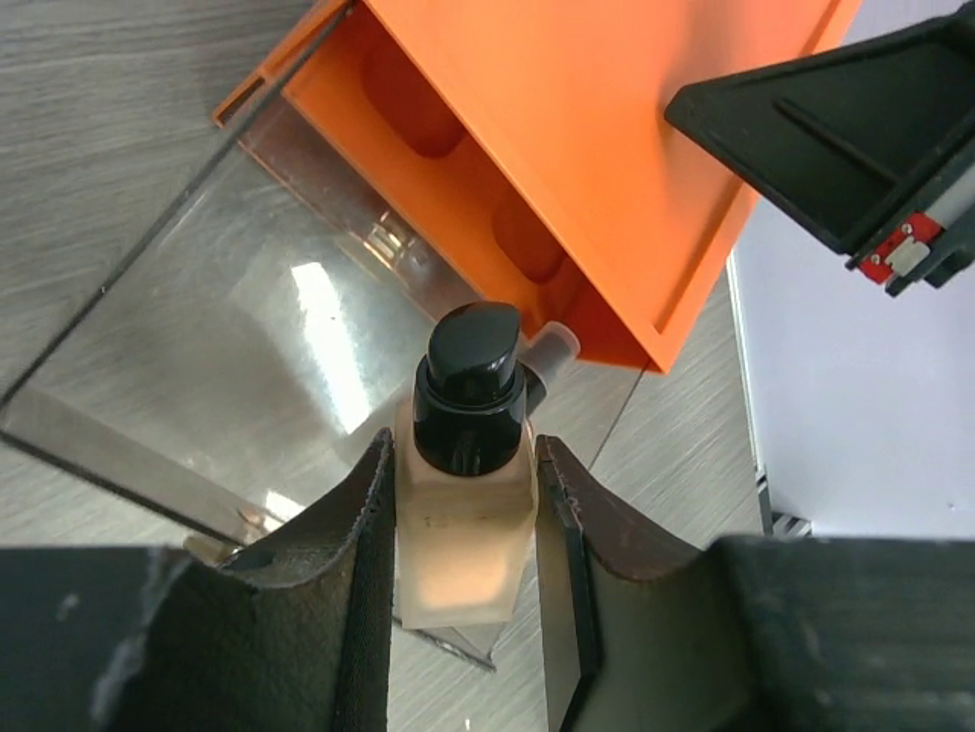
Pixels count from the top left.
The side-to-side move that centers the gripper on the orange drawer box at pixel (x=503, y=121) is 8 millimeters right.
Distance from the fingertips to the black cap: 37 millimeters.
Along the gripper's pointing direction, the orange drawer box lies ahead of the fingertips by 80 millimeters.
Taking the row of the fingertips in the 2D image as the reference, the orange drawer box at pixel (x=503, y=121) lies above it.
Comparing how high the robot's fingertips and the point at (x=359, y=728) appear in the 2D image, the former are higher.
